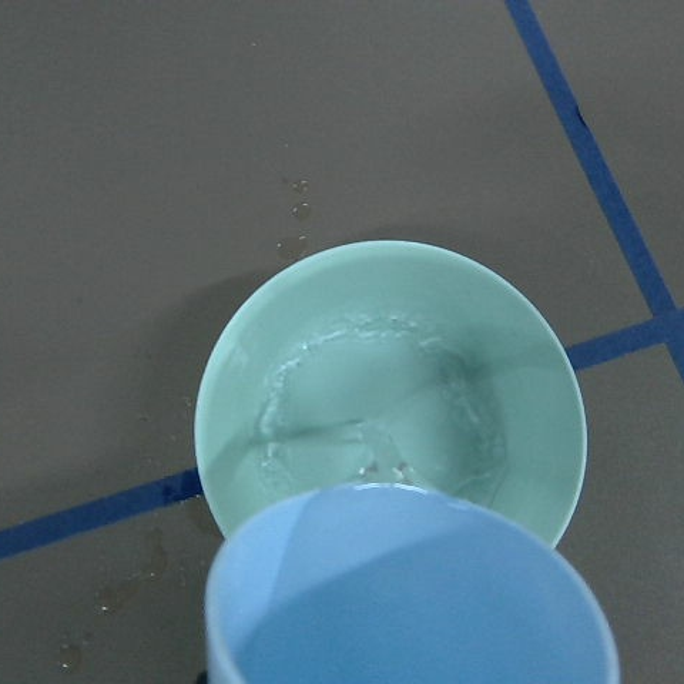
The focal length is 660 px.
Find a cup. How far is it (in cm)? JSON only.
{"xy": [352, 583], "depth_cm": 16.7}
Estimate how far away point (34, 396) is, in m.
0.250
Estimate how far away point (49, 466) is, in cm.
24.4
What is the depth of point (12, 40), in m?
0.288
